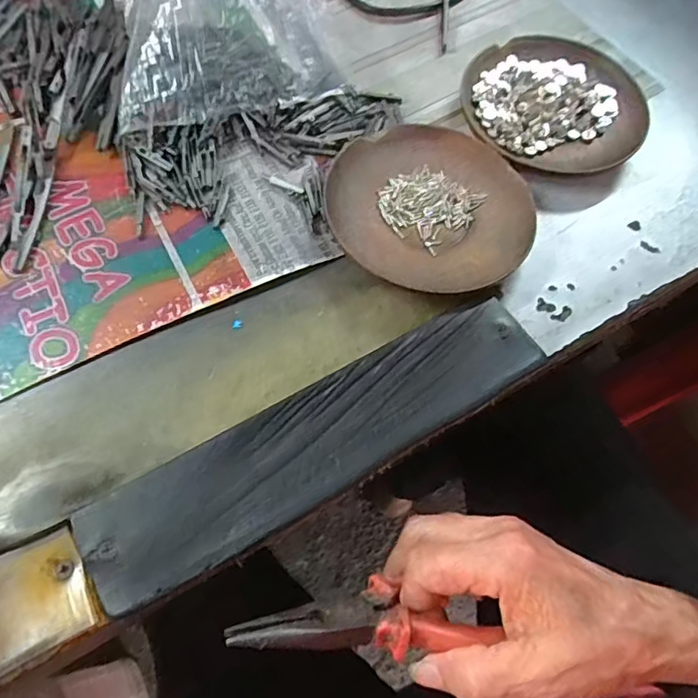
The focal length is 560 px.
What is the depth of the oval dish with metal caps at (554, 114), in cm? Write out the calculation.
Edges: (461, 107), (648, 107)
Physical span: about 12.0 cm
Span in the image = 648 - 461 = 187 px
Distance from the camera = focal length * physical span / span in the image = 560 * 12.0 / 187 = 35.9 cm
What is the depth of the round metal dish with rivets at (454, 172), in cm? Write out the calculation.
Edges: (324, 207), (535, 207)
Physical span: about 11.9 cm
Span in the image = 535 - 324 = 211 px
Distance from the camera = focal length * physical span / span in the image = 560 * 11.9 / 211 = 31.6 cm
